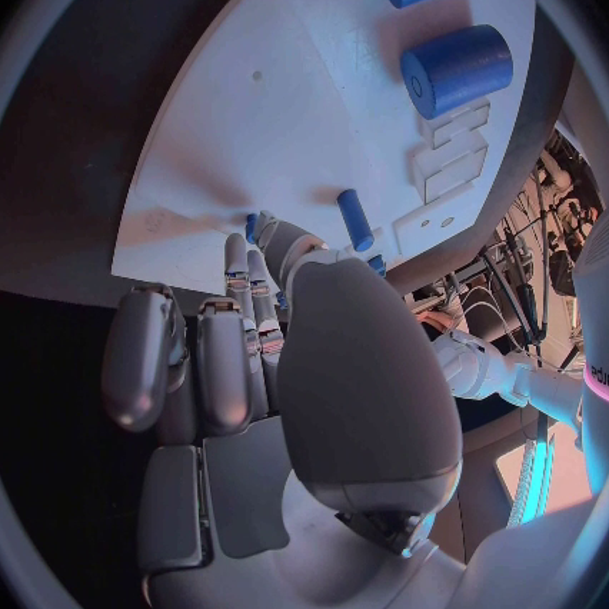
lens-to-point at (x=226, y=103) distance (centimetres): 7.1
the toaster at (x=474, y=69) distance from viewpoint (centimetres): toaster not found
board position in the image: (x=292, y=132)
